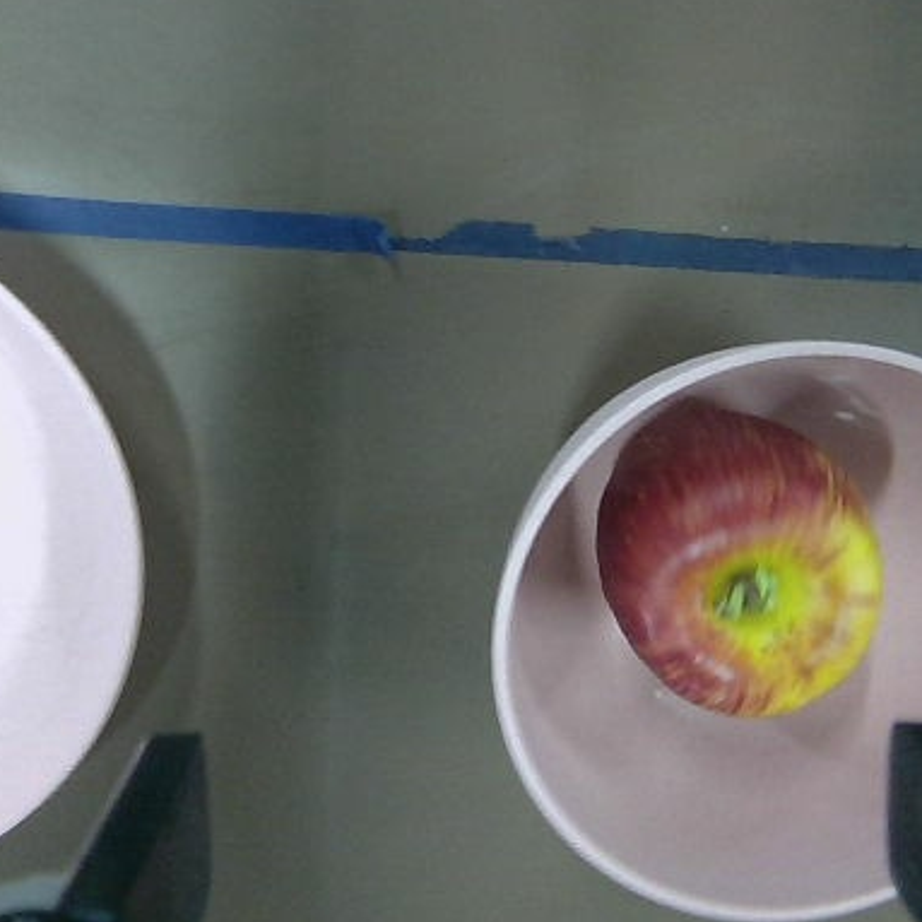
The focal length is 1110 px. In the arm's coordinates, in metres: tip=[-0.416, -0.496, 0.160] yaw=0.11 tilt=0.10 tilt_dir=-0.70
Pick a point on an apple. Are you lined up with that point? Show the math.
Apple: pixel (740, 595)
Where the gripper would land: (454, 452)
Gap right in the image ≈ 0.066 m
Gap up in the image ≈ -0.022 m
Image right, in the arm's axes = (cos(yaw), sin(yaw)) = (cos(0.11), sin(0.11)) = (0.994, 0.110)
Image up, in the arm's axes = (-sin(yaw), cos(yaw)) = (-0.110, 0.994)
Move = gap right × image right + gap up × image up = 0.066 × (0.994, 0.110) + (-0.022) × (-0.110, 0.994) = (0.068, -0.015) m
Target = tip + move = (-0.416, -0.496) + (0.068, -0.015) = (-0.348, -0.511) m
Length of the move = √(0.068² + (-0.015)²) = 0.070 m
Lined up (within 0.02 m)? 0.070 ≥ 0.02, so no
